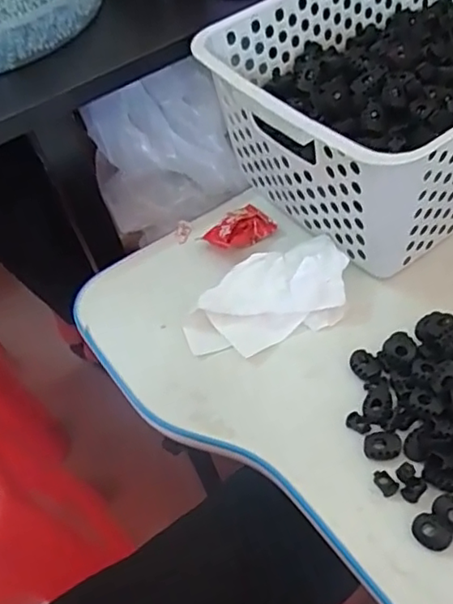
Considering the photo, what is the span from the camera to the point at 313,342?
1.316 ft

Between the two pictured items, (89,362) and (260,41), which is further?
(89,362)

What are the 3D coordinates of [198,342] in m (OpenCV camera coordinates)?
(-0.018, 0.029, 0.414)

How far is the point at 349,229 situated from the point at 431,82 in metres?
0.120

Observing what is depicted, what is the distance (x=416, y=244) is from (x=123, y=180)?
27.7 cm

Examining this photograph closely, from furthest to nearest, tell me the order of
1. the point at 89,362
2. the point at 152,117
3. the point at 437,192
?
the point at 89,362 → the point at 152,117 → the point at 437,192

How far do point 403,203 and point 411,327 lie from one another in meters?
0.081

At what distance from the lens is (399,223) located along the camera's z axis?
385mm

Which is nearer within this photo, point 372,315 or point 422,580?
point 422,580

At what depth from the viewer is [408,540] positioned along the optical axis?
302 millimetres

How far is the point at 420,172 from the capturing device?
353mm

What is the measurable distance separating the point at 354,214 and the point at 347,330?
76 mm

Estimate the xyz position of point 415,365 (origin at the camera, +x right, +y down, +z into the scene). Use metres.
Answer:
(0.116, 0.039, 0.355)

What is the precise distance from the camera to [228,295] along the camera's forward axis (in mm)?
421

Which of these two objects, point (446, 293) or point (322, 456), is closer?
point (322, 456)

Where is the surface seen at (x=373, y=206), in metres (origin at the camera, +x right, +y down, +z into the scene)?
(0.093, -0.058, 0.376)

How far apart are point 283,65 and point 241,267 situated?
0.182 m

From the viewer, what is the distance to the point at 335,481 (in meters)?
0.334

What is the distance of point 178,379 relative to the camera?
397 mm

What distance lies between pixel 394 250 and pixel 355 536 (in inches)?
7.67

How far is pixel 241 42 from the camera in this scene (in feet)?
1.565

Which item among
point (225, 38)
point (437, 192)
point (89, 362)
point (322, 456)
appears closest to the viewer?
point (322, 456)

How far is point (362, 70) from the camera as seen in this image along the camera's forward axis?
438mm
